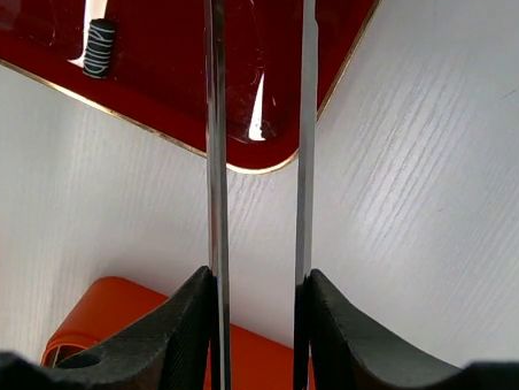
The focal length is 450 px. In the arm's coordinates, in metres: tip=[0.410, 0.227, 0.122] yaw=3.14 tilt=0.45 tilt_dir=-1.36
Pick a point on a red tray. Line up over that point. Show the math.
Red tray: at (12, 1)
Spot straight below the gripper: (283, 173)
Offset right in the image ≈ -0.132 m
Offset up in the image ≈ 0.084 m
Image right, in the arm's axes = (cos(yaw), sin(yaw)) = (cos(3.14), sin(3.14)) = (-1.000, 0.002)
Image up, in the arm's axes = (-sin(yaw), cos(yaw)) = (-0.002, -1.000)
Move = offset right × image right + offset up × image up = -0.132 × (-1.000, 0.002) + 0.084 × (-0.002, -1.000) = (0.132, -0.084) m
New position = tip + move = (0.410, 0.227) + (0.132, -0.084) = (0.542, 0.143) m
Distance to move = √(0.132² + (-0.084)²) = 0.156 m
Lined up to begin with (within 0.02 m)? 0.156 ≥ 0.02, so no
